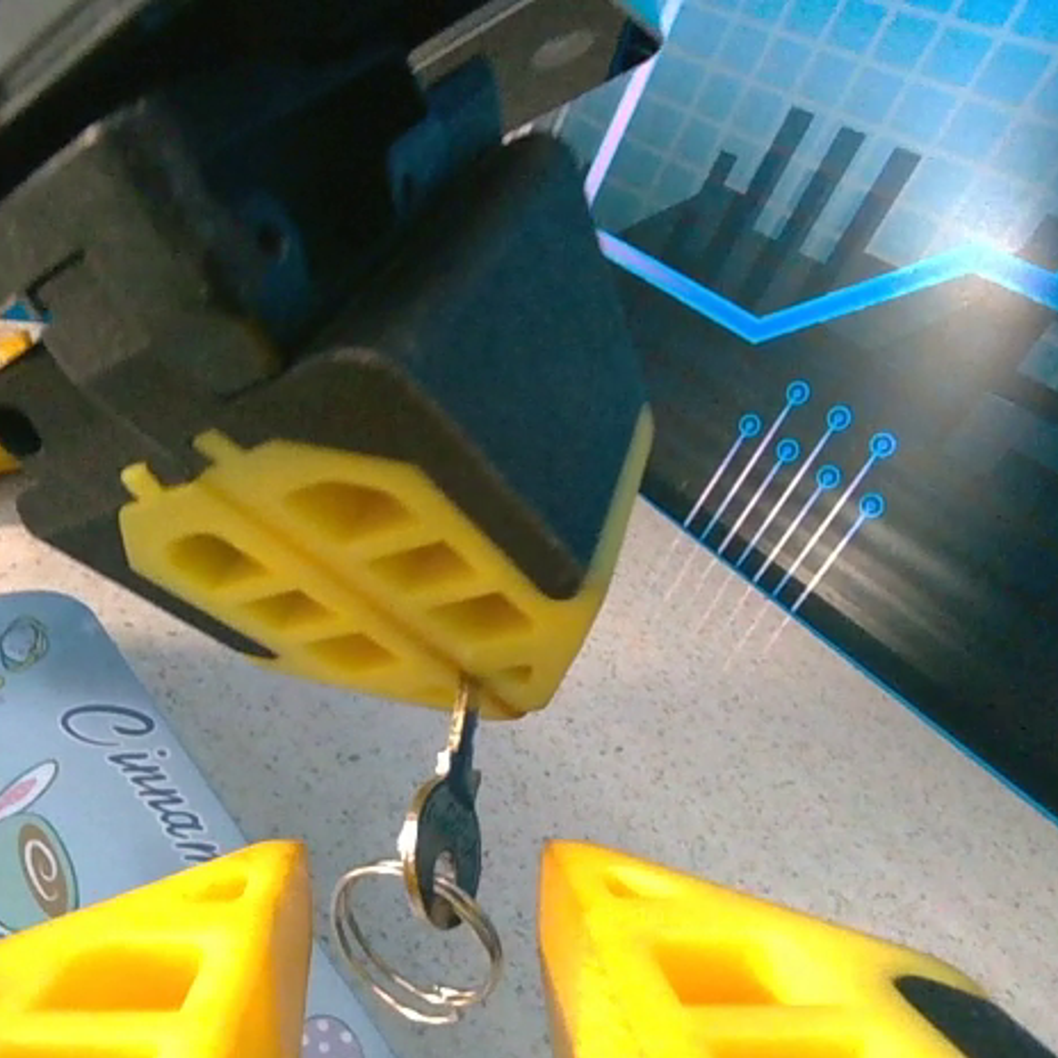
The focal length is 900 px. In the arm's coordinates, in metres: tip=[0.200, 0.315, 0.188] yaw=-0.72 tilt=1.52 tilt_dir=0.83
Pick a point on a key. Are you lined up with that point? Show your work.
Key: pixel (457, 799)
Spot straight below the gripper: (422, 891)
Error right in the image ≈ 0.004 m
Error up in the image ≈ 0.014 m
Image right, in the arm's axes = (cos(yaw), sin(yaw)) = (cos(-0.72), sin(-0.72)) = (0.752, -0.659)
Image up, in the arm's axes = (-sin(yaw), cos(yaw)) = (0.659, 0.752)
Move = error right × image right + error up × image up = 0.004 × (0.752, -0.659) + 0.014 × (0.659, 0.752) = (0.012, 0.008) m
Target = tip + move = (0.200, 0.315) + (0.012, 0.008) = (0.212, 0.323) m
Distance to move = √(0.012² + 0.008²) = 0.014 m
Lined up (within 0.02 m)? 0.014 < 0.02, so yes
